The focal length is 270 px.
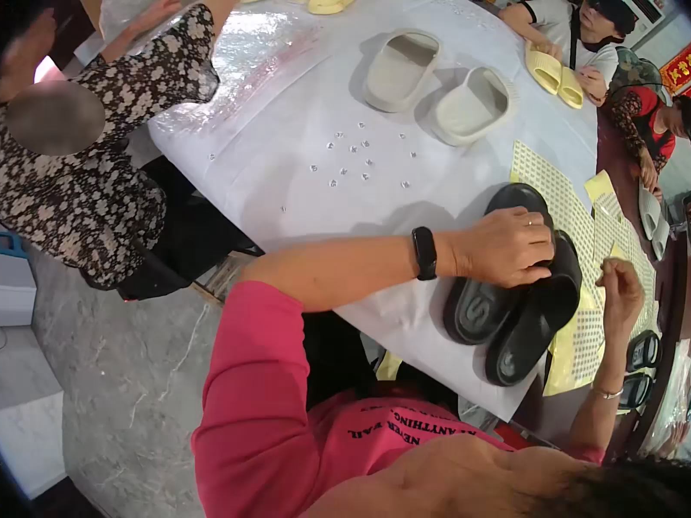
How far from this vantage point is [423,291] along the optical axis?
32.3cm

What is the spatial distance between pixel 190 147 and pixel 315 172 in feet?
0.68

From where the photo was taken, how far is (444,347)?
31.2 centimetres

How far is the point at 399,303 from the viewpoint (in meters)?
0.32

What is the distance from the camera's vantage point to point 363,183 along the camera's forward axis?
0.34 m

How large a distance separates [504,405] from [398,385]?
0.20 meters

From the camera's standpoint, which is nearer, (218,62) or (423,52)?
(218,62)

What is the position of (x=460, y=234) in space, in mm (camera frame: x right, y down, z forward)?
(122, -26, 265)

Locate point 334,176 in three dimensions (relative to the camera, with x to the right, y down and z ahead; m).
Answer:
(-0.015, -0.108, 0.337)

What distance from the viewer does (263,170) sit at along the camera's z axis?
1.084 ft

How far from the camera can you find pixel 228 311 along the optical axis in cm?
23.6

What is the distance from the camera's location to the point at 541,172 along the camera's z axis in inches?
14.83

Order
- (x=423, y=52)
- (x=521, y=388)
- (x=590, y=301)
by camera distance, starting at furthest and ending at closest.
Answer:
(x=423, y=52) > (x=590, y=301) > (x=521, y=388)

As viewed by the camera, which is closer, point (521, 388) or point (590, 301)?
point (521, 388)

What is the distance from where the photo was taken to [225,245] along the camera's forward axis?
56.4cm

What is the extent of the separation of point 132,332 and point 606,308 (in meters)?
1.73

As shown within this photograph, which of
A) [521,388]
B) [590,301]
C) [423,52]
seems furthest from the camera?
[423,52]

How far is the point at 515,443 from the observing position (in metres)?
0.30

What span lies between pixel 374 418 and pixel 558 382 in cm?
35.1

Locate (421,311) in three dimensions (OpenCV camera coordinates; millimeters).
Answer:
(96, 66, 321)

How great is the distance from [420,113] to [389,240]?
246 millimetres

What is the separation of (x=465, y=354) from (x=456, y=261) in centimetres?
14.0
